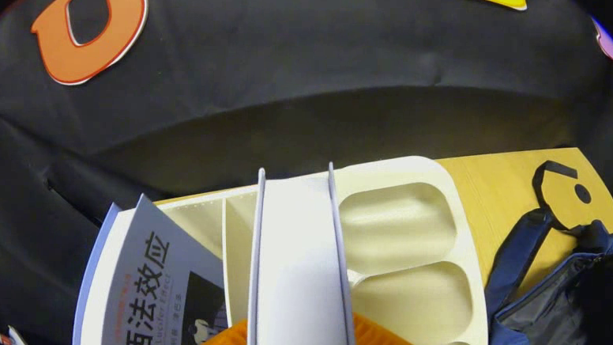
**Question:** Tell me how far into the scene pixel (299, 338) sits, measured from the camera. Answer in cm.
**Answer:** 8.2 centimetres.

**Question:** what is distance of pixel (314, 92) to the camera
Answer in cm.
**Answer:** 32.4 centimetres.

**Question:** Give me the depth of pixel (193, 38). Answer in cm.
**Answer:** 26.5 centimetres or so.

**Question:** Looking at this photo, what's the depth of pixel (396, 286) (cm)?
**Answer:** Looks like 15.1 centimetres.

**Question:** closest to cam between pixel (459, 173) and pixel (111, 194)?
**Answer:** Pixel (459, 173).

**Question:** How far apart, point to point, are pixel (193, 38) and pixel (396, 286) (cm)?
**Answer:** Somewhere around 38.2 centimetres.

**Question:** More than 30 centimetres between the camera and pixel (207, 227)?
**Answer:** No

